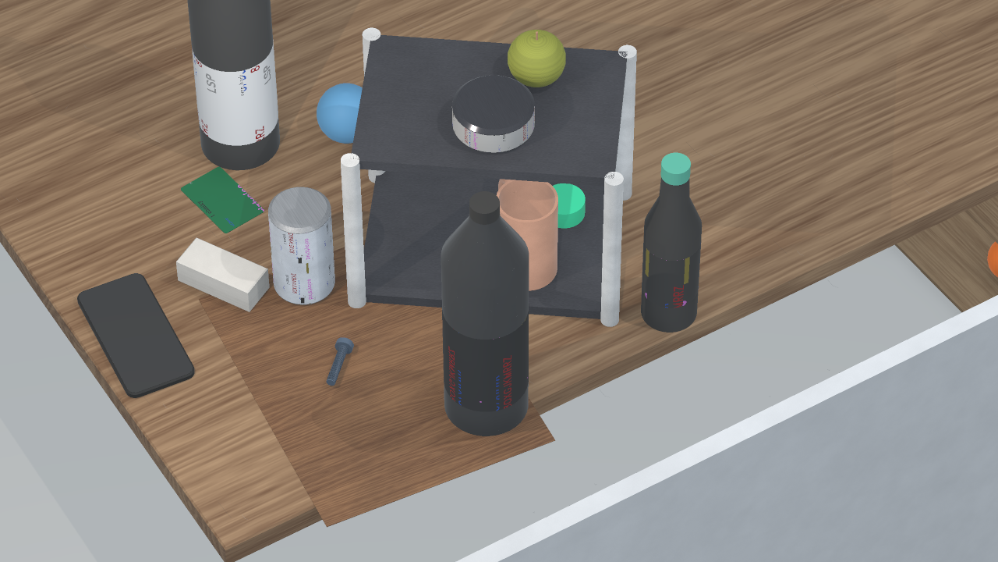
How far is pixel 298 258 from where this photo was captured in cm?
387.1

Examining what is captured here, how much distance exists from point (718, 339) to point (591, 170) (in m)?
1.220

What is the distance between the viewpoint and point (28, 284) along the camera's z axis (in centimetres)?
501.3

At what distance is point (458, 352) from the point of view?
3725 mm

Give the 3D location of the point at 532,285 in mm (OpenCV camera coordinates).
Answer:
(35, 5, 3921)

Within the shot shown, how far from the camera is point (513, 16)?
421.9 cm

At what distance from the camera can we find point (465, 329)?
3691mm

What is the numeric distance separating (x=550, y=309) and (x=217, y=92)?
1.419 ft

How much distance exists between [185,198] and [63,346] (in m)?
0.954

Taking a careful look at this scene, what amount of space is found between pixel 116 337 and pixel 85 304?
0.059 meters

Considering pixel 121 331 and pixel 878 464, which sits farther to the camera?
pixel 121 331

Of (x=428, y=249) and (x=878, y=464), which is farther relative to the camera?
(x=428, y=249)

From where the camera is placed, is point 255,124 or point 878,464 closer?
point 878,464

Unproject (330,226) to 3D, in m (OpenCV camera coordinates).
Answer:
(-0.177, -0.057, 3.873)

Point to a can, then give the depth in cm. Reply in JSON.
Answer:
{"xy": [493, 114], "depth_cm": 376.1}

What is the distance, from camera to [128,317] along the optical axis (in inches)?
153.98

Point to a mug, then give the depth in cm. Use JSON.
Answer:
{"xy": [533, 224], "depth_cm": 384.8}

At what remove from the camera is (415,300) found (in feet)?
12.875

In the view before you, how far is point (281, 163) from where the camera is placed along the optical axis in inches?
160.18
